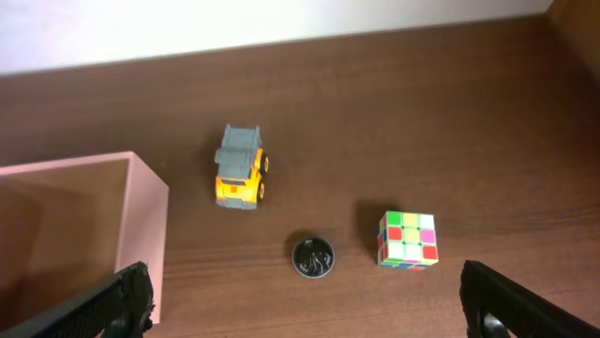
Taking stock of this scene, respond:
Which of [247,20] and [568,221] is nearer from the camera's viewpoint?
[568,221]

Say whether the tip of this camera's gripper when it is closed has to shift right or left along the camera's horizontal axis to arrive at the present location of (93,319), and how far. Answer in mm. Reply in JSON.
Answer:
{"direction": "left", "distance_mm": 47}

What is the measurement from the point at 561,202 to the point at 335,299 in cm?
34.7

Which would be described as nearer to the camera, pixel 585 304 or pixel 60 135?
pixel 585 304

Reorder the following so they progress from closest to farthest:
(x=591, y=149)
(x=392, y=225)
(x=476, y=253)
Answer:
(x=392, y=225)
(x=476, y=253)
(x=591, y=149)

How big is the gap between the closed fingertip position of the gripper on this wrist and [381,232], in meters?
0.31

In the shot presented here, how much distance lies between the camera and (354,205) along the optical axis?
1.410 feet

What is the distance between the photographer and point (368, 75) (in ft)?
1.78

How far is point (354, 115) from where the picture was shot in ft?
1.65

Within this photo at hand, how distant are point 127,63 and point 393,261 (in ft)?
1.90

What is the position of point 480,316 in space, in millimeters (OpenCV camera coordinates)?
(51, 42, 84)

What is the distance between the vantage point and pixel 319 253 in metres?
0.38

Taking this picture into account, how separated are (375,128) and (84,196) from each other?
44.2cm

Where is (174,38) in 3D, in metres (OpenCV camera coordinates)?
(-0.227, -0.240, 0.560)

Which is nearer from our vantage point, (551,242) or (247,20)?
(551,242)

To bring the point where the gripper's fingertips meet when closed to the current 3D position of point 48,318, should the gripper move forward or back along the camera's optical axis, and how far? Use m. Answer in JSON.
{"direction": "back", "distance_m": 0.033}

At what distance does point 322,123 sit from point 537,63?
0.42 m

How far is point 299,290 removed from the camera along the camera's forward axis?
380 millimetres

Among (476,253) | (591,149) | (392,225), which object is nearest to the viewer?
(392,225)

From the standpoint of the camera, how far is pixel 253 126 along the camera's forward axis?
499 mm

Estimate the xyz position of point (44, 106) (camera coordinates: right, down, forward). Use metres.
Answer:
(-0.447, -0.108, 0.532)

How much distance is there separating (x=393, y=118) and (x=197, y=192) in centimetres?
33.0

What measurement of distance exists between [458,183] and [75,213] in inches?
21.93

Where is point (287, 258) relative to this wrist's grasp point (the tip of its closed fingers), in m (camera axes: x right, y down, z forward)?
(-0.013, 0.084, 0.304)

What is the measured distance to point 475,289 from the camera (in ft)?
0.28

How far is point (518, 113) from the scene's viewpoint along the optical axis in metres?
0.50

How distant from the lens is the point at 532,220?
0.41 metres
